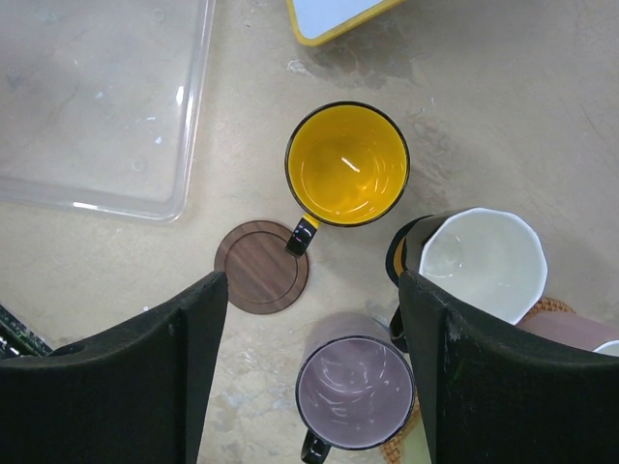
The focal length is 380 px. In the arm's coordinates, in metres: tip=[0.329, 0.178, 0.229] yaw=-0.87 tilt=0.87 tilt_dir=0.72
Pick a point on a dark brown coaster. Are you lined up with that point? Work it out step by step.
Dark brown coaster: at (267, 279)
Where the gripper would land if lowered straight down: (319, 247)
Offset right in the image ~ -0.050 m
Offset up in the image ~ -0.030 m
Image right, in the arm's axes = (cos(yaw), sin(yaw)) = (cos(-0.87), sin(-0.87)) = (0.645, -0.764)
Image up, in the arm's axes = (-sin(yaw), cos(yaw)) = (0.764, 0.645)
Move = offset right * image right + offset up * image up = -0.050 * (0.645, -0.764) + (-0.030) * (0.764, 0.645) = (-0.055, 0.019) m
Target = tip + move = (0.329, 0.178) + (-0.055, 0.019) = (0.274, 0.197) m
Distance to move = sqrt((-0.055)**2 + 0.019**2) = 0.058 m
Lined up (within 0.02 m)? 0.058 >= 0.02, so no
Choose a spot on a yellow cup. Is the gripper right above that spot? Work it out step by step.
Yellow cup: at (346, 152)
Where the gripper would land if lowered straight down: (319, 247)
Offset right in the image ~ 0.025 m
Offset up in the image ~ 0.089 m
Image right, in the arm's axes = (cos(yaw), sin(yaw)) = (cos(-0.87), sin(-0.87)) = (0.645, -0.764)
Image up, in the arm's axes = (-sin(yaw), cos(yaw)) = (0.764, 0.645)
Move = offset right * image right + offset up * image up = 0.025 * (0.645, -0.764) + 0.089 * (0.764, 0.645) = (0.084, 0.038) m
Target = tip + move = (0.329, 0.178) + (0.084, 0.038) = (0.413, 0.216) m
Distance to move = sqrt(0.084**2 + 0.038**2) = 0.092 m
Lined up (within 0.02 m)? 0.092 >= 0.02, so no
